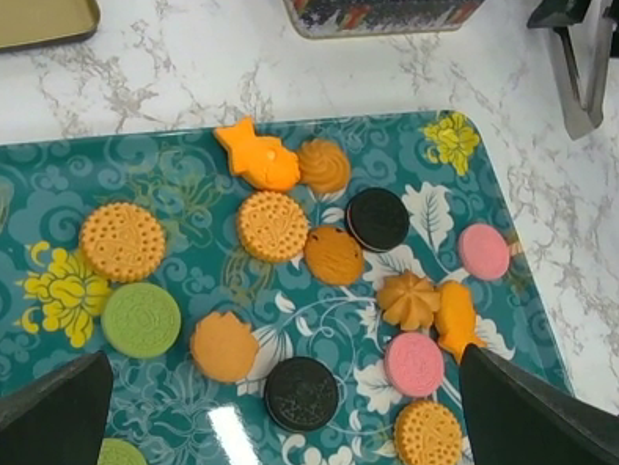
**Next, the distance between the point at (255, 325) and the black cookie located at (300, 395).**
51 millimetres

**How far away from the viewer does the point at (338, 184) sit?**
434 millimetres

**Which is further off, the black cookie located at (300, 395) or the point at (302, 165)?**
the point at (302, 165)

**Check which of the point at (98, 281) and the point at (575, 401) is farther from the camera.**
the point at (98, 281)

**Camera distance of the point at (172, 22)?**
440 millimetres

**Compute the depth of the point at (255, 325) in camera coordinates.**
379 millimetres

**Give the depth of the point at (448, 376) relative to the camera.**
422 millimetres

